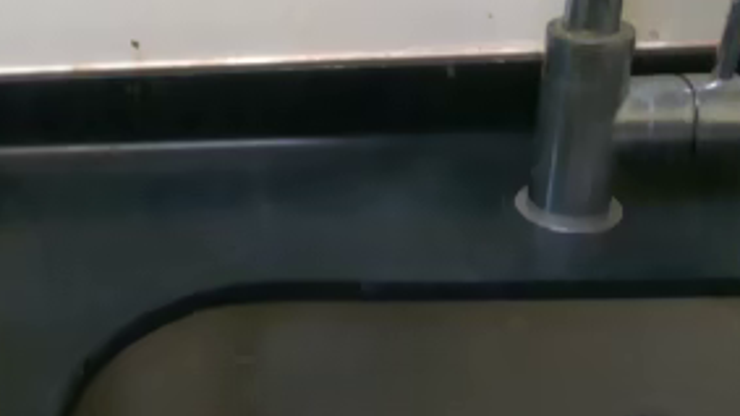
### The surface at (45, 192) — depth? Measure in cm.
46.6

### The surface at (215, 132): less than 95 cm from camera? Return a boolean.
true

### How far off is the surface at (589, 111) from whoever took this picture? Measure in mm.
431

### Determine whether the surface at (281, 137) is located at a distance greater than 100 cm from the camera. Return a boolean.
false

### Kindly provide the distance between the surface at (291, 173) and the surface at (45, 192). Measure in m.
0.141

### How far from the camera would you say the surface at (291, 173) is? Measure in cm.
48.6

